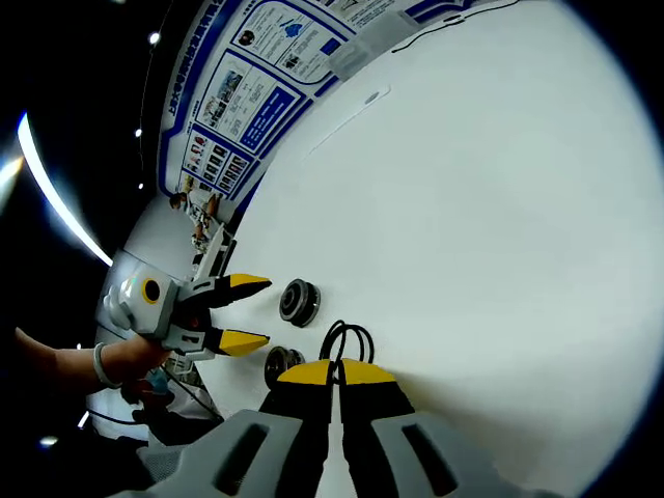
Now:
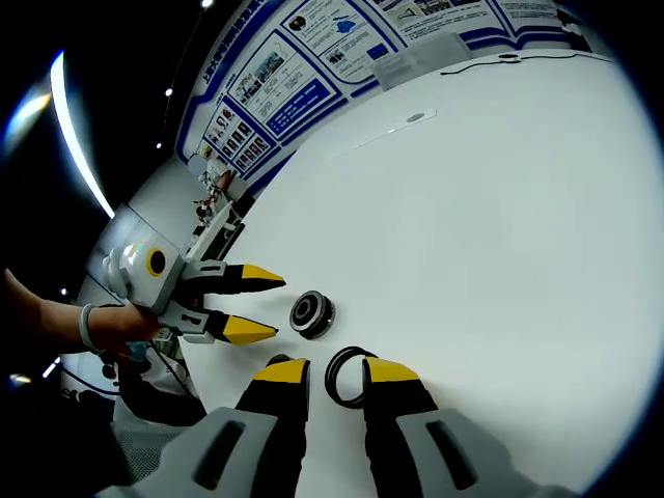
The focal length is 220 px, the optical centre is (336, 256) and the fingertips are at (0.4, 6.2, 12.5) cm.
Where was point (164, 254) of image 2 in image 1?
[157, 282]
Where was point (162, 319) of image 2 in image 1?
[165, 342]
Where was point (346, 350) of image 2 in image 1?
[334, 327]
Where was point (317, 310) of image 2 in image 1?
[301, 296]
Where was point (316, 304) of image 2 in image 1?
[299, 291]
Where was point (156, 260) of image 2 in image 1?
[150, 289]
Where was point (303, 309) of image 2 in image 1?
[288, 299]
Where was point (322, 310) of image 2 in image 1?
[305, 295]
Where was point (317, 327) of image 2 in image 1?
[304, 312]
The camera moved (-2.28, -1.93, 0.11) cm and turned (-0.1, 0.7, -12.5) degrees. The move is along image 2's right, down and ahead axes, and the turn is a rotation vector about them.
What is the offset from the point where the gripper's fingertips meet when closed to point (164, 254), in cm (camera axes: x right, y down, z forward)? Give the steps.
Match in image 1: (157, 282)
Lens distortion: too large to triangulate
Depth ≈ 17.1 cm
Right of the camera ≈ -17.1 cm
Down from the camera ≈ -0.2 cm
Offset = (right, down, depth) − fingertips = (-17.1, -0.2, 17.1) − (0.4, 6.2, 12.5) = (-17.5, -6.4, 4.6) cm
Between the fingers? no
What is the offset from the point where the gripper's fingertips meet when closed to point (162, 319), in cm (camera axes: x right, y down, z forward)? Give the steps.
Match in image 1: (165, 342)
Lens distortion: too large to triangulate
Depth ≈ 16.7 cm
Right of the camera ≈ -17.8 cm
Down from the camera ≈ 6.4 cm
Offset = (right, down, depth) − fingertips = (-17.8, 6.4, 16.7) − (0.4, 6.2, 12.5) = (-18.2, 0.2, 4.2) cm
Between the fingers? no
